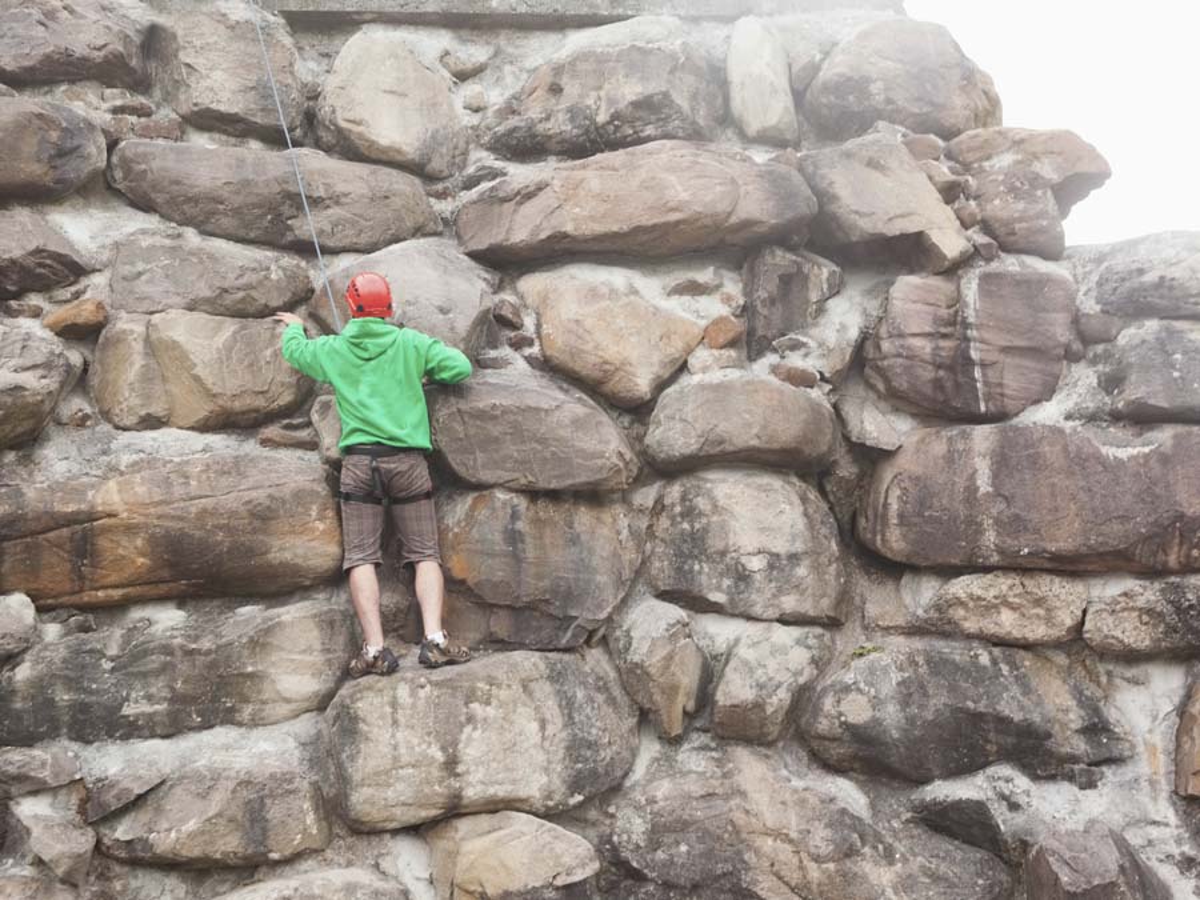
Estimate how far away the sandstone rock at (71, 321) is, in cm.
487.1
